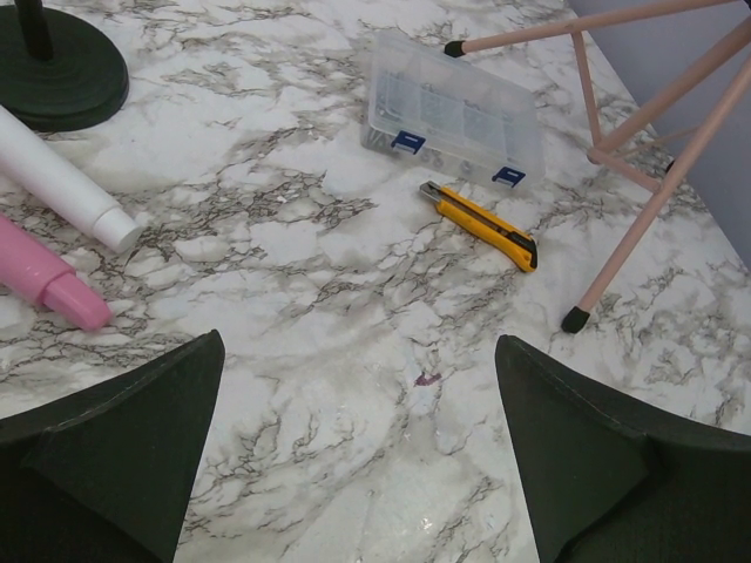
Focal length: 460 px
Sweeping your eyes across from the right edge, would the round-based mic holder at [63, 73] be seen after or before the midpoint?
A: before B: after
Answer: B
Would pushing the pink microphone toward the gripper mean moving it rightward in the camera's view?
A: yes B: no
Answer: A
